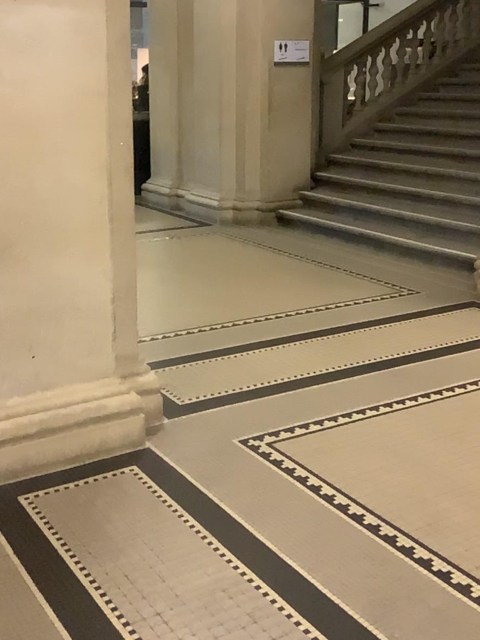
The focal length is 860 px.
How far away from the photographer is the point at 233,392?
13.6 ft

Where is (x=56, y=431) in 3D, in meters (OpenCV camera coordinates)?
(-0.71, 0.43, 3.39)

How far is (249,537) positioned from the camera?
2894 millimetres

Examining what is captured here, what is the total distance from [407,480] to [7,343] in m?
1.59

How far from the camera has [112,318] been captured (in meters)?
3.56

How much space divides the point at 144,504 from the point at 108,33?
175 centimetres

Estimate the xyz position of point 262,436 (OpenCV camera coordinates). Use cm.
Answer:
(9, 48, 366)

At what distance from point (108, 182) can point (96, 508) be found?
1.24 m

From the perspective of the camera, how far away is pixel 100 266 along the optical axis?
3395mm

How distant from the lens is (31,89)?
3.08 metres

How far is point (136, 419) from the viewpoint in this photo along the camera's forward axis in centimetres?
360

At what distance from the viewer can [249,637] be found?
7.90 feet

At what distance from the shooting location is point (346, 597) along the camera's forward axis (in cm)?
259

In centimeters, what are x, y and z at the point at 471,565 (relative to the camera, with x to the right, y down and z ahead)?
(71, 75, 276)

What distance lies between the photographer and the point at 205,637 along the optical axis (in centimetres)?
240
